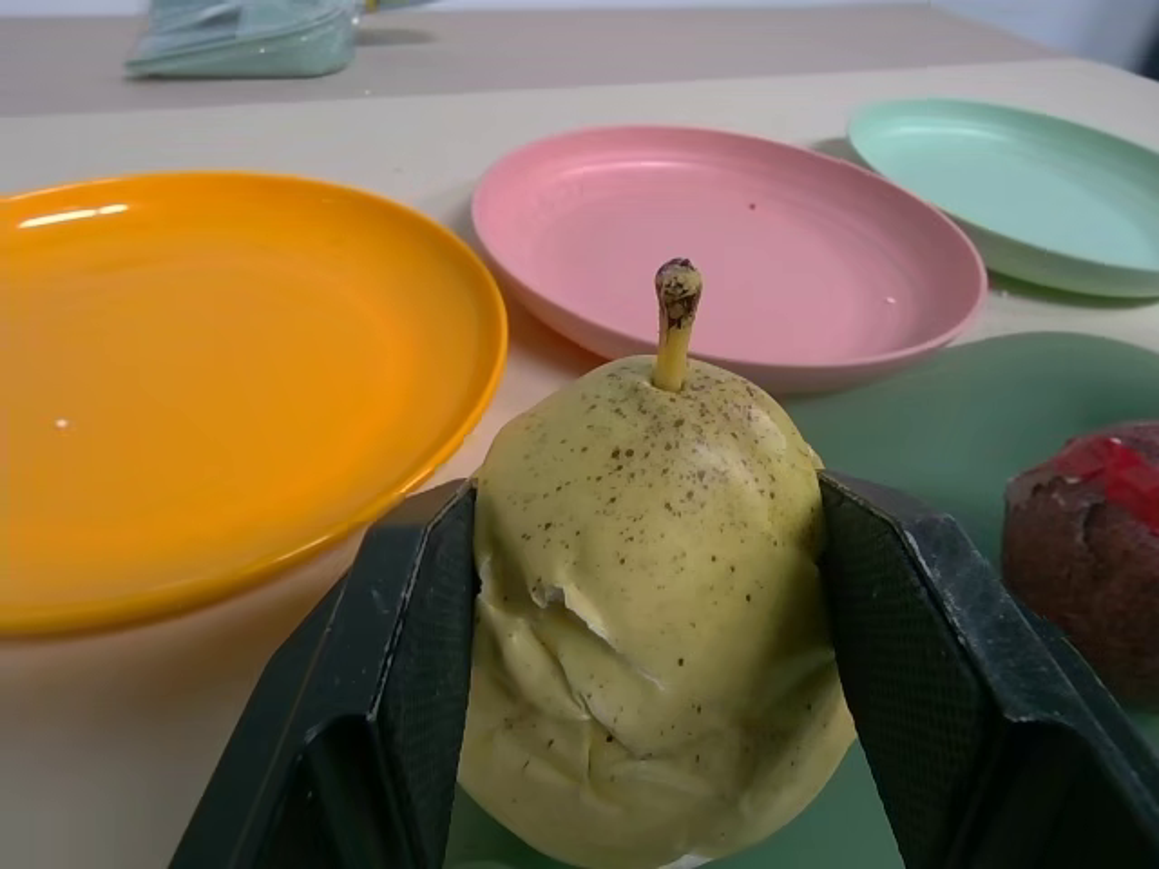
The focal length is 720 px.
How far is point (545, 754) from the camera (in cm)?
8.8
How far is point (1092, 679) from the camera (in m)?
0.062
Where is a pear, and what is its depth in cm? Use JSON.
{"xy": [658, 716], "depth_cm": 8.3}
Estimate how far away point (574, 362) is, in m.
0.229
